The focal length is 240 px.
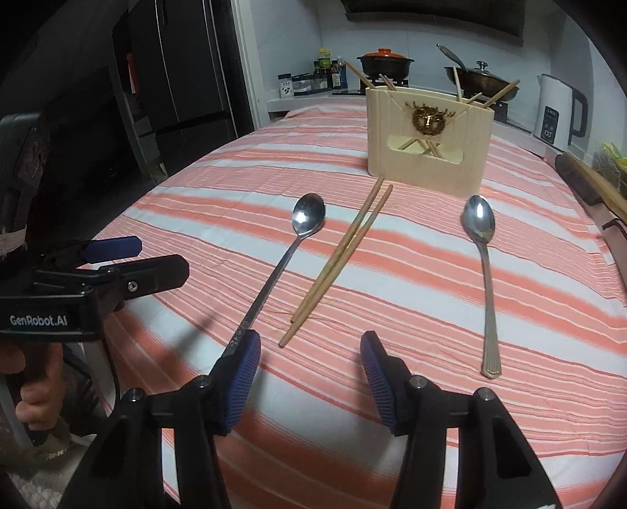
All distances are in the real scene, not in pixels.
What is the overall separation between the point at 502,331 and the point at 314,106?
2.736 ft

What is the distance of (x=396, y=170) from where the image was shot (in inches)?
11.00

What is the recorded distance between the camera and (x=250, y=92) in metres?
0.72

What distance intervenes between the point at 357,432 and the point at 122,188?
174.52 inches

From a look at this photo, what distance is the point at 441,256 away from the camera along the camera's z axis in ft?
0.63

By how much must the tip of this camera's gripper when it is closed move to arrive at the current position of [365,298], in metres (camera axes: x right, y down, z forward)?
(0.040, -0.016, 0.042)

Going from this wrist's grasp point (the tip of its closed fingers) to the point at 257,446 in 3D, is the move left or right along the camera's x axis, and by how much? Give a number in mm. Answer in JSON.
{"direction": "left", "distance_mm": 30}

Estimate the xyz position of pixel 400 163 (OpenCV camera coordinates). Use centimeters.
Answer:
(11.6, -13.6, 26.9)

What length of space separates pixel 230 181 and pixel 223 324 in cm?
26.7

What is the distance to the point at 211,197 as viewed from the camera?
322 mm

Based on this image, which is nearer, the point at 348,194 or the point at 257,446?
the point at 257,446

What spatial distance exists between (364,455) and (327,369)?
58 millimetres

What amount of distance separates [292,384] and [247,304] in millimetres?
74

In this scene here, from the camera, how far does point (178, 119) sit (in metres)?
1.01

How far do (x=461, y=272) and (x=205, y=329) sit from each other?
0.21m

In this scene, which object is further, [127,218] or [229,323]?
[127,218]

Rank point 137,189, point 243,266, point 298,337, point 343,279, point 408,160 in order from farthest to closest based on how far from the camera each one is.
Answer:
point 137,189
point 408,160
point 243,266
point 343,279
point 298,337

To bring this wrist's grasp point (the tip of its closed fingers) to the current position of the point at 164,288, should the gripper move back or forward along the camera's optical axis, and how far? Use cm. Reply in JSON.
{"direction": "back", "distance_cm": 1.9}

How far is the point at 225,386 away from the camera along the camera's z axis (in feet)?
0.22

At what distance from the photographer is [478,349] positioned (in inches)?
5.10

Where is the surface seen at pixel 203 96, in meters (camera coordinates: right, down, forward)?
(-0.495, -0.818, 0.829)

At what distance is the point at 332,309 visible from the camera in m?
0.17

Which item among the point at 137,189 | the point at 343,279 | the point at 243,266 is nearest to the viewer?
the point at 343,279

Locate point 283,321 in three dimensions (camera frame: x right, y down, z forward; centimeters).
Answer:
(-1.8, 3.6, 16.7)

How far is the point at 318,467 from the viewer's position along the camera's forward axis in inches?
3.79

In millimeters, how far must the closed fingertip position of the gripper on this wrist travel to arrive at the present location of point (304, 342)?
27

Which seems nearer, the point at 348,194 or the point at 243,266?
the point at 243,266
